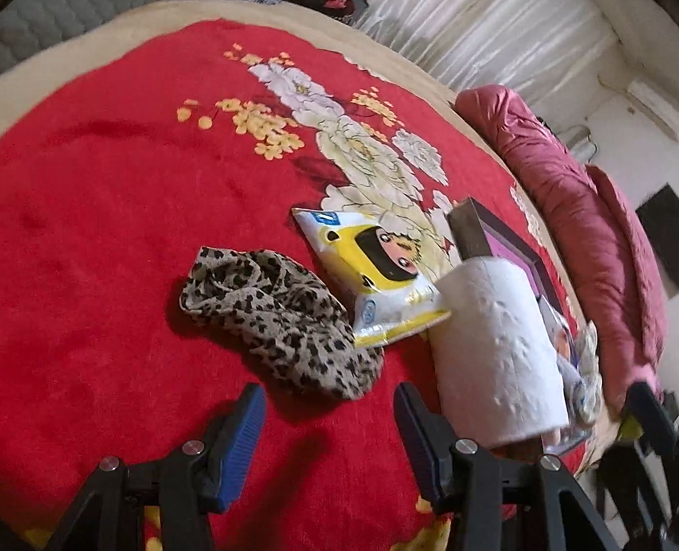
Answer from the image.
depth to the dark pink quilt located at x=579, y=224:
71.0 cm.
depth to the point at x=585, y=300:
63.7 cm.
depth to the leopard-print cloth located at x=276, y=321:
13.3 cm.
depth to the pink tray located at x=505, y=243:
39.8 cm.
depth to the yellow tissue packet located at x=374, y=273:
18.2 cm.
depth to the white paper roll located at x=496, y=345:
15.8 cm.
